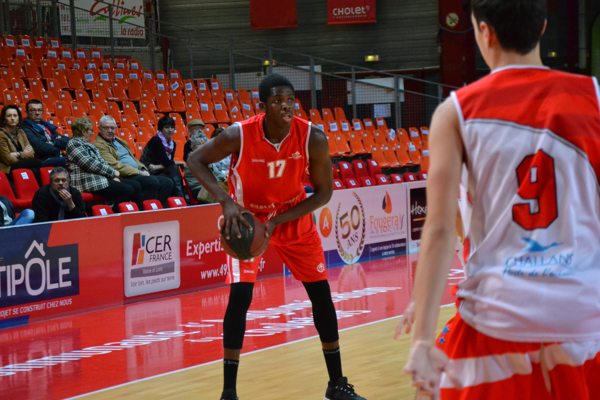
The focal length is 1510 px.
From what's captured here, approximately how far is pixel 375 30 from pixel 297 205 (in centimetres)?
3139

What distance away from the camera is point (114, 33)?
1463 inches

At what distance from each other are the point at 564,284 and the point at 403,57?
3577 centimetres

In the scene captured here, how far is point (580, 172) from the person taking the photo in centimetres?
325

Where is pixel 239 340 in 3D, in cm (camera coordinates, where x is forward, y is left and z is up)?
(770, 31, -72)

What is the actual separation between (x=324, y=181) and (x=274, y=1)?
31.6 meters

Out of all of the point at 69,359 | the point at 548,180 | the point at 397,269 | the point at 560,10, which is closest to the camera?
the point at 548,180

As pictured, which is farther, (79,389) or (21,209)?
(21,209)

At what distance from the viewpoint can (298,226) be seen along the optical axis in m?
7.97

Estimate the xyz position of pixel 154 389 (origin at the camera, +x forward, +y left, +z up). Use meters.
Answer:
(9.07, 0.87, -1.14)

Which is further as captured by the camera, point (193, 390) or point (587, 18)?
point (587, 18)

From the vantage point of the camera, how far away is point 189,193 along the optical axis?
19.5m

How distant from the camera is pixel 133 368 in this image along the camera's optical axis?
1026cm

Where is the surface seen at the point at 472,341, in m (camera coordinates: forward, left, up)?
(3.42, -0.39, -0.32)

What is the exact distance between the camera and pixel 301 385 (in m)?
9.00

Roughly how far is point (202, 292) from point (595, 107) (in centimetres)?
1336

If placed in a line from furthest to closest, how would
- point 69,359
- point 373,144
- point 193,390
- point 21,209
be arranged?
point 373,144 → point 21,209 → point 69,359 → point 193,390

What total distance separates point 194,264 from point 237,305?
8859 mm

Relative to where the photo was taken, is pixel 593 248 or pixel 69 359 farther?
pixel 69 359

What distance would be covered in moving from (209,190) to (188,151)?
11612 millimetres

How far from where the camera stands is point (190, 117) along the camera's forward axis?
27.7m

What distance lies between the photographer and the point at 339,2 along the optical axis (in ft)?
126

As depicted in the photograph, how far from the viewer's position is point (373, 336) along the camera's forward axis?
11.7 meters
